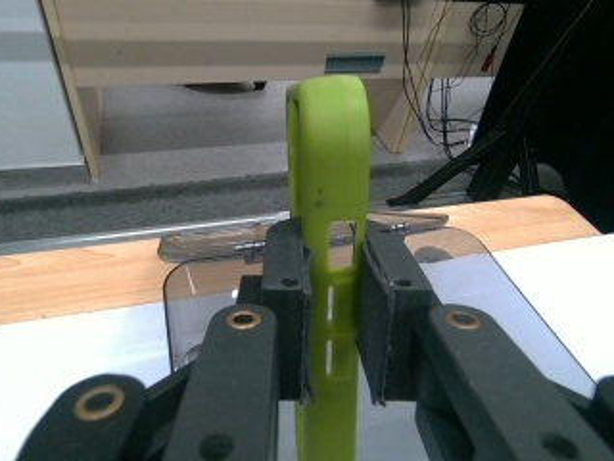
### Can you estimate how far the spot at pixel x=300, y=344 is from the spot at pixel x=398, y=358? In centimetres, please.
about 2 cm

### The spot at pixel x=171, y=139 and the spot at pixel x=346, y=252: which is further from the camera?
the spot at pixel x=171, y=139

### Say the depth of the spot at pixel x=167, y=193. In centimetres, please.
about 142 cm

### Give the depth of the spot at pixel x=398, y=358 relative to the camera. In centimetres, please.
about 8 cm

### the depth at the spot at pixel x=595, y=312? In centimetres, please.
about 42 cm

